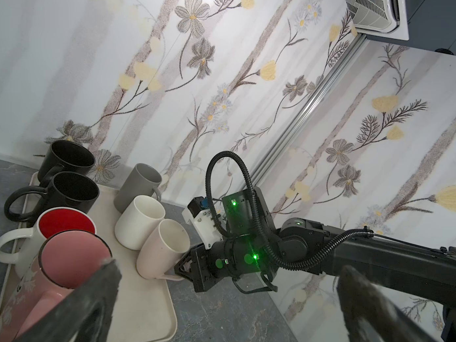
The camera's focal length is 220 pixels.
Which vertical direction in the frame moves the gripper toward the beige tray located at 145,316?
Answer:
down
Is the mug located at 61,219 farther than 54 cm from the gripper's fingertips by straight-line distance? Reply YES or NO.
Answer:
NO
I need the beige tray located at 145,316 lined up with the gripper without moving the gripper. Should I move it left or right, as it appears in the image?
Answer:
right
